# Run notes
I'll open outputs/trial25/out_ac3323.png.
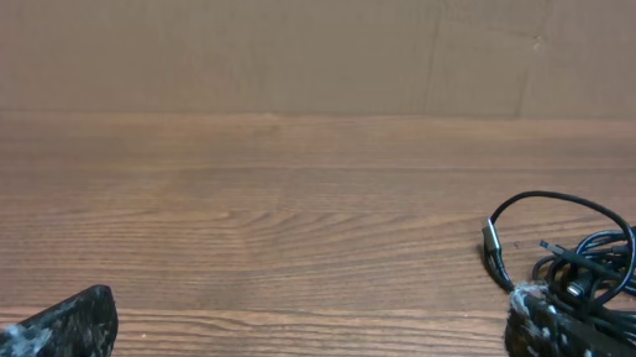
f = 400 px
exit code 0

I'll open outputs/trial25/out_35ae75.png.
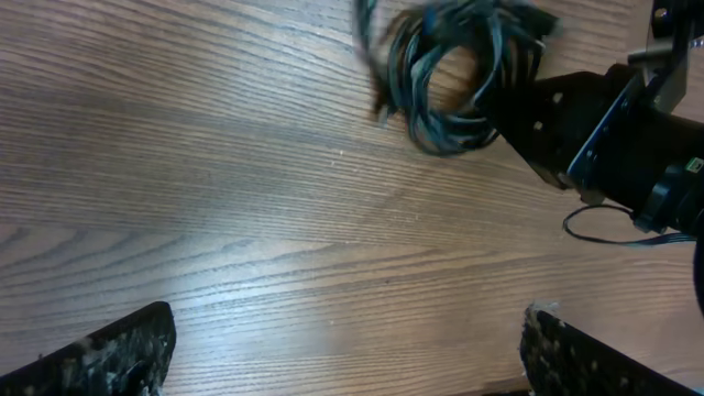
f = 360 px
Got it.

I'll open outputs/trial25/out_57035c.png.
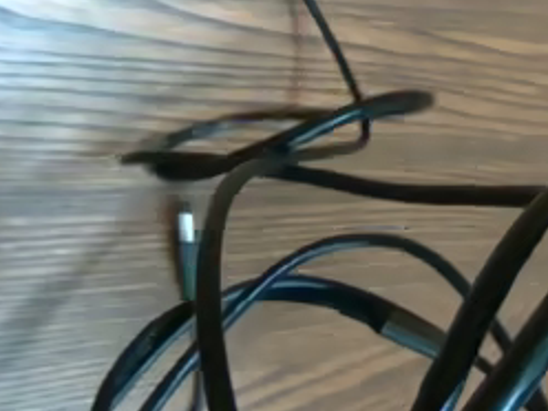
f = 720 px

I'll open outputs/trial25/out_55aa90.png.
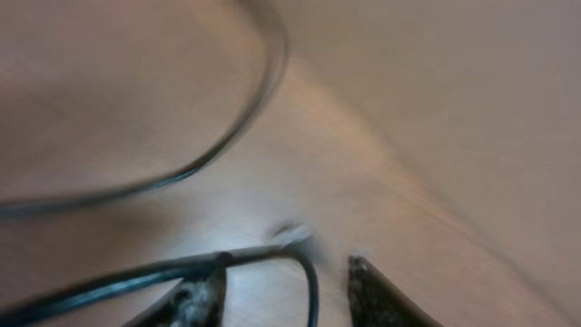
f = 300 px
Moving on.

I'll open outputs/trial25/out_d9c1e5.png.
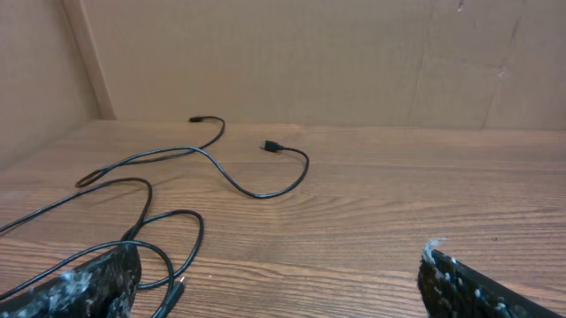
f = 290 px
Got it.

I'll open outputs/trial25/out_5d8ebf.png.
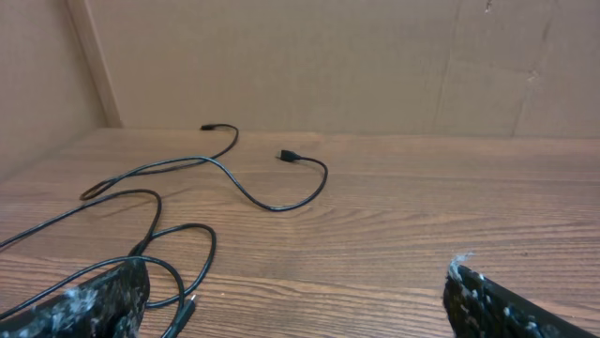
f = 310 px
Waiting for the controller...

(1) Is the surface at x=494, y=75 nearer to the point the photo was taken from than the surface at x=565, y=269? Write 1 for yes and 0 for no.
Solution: 0
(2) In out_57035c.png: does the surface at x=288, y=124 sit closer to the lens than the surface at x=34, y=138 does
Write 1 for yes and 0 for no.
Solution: 0
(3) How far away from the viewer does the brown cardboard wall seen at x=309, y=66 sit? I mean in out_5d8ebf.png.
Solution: 57.1 centimeters
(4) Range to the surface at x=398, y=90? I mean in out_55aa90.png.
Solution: 25.5 centimeters
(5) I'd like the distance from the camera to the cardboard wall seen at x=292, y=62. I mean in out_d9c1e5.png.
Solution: 57.1 centimeters
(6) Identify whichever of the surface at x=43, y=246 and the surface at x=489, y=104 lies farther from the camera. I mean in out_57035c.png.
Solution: The surface at x=489, y=104
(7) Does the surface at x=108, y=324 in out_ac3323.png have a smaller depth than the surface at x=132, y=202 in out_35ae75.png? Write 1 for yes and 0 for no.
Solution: 1
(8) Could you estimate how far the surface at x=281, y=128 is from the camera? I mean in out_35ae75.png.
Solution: 26.2 centimeters
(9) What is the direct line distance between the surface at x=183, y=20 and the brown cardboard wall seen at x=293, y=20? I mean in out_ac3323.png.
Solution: 15.4 centimeters
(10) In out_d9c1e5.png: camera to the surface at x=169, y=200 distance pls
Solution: 40.8 centimeters
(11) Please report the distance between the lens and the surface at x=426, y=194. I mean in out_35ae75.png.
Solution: 32.4 centimeters
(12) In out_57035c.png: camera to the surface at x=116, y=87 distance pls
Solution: 29.6 centimeters
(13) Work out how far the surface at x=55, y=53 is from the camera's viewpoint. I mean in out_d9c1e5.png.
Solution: 61.0 centimeters
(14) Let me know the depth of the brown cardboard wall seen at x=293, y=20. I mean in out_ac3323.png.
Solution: 55.1 centimeters
